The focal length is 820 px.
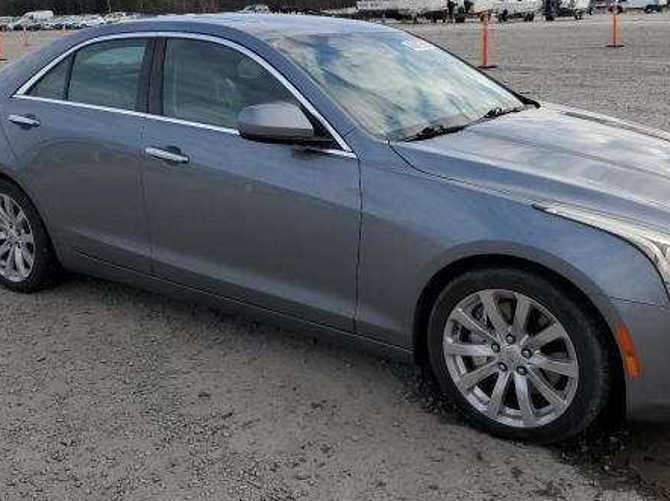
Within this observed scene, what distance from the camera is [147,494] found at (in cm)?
314

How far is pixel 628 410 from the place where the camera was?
10.1 feet

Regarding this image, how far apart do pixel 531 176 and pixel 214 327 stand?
2.13 meters

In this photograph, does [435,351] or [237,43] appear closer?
[435,351]

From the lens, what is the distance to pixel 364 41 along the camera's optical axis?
14.6 feet

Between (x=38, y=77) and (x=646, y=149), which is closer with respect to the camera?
(x=646, y=149)

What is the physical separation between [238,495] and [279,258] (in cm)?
116

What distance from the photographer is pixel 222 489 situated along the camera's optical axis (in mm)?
3147

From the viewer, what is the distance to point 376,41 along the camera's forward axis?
4520mm

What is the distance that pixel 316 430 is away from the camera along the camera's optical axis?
3539 mm

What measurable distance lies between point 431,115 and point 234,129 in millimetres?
967

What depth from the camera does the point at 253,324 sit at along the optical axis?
4653 mm

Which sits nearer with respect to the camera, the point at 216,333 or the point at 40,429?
the point at 40,429

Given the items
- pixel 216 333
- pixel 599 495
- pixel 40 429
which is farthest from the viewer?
pixel 216 333

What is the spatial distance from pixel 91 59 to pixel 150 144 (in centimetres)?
85

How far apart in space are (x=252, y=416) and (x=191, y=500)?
2.09 feet

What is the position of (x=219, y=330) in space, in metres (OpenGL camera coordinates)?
(-0.64, -0.44, -4.60)

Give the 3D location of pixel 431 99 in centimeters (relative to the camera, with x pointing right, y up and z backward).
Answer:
(50, 78, -419)

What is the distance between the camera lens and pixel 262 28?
4.30 meters

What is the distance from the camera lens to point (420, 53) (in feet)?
15.3

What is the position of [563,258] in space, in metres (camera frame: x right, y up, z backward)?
(0.85, -0.03, -3.00)

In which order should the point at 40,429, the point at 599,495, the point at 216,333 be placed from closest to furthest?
the point at 599,495 → the point at 40,429 → the point at 216,333

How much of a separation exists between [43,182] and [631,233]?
3.35 metres
